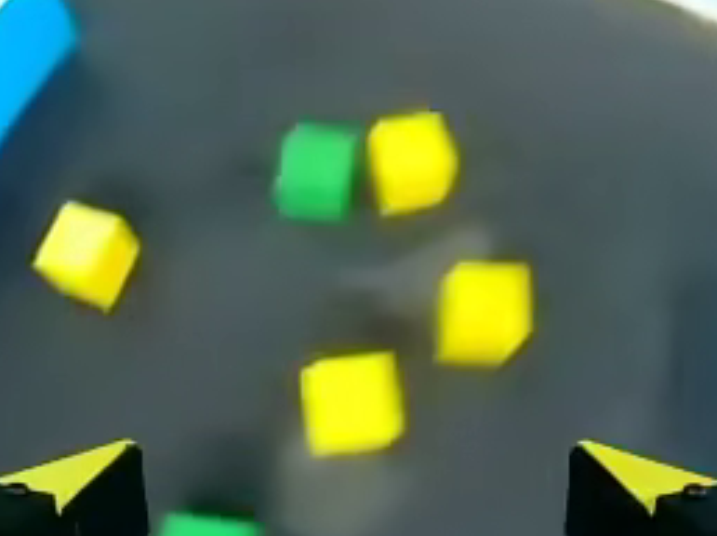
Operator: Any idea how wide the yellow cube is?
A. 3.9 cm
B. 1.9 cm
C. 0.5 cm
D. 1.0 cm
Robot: A. 3.9 cm
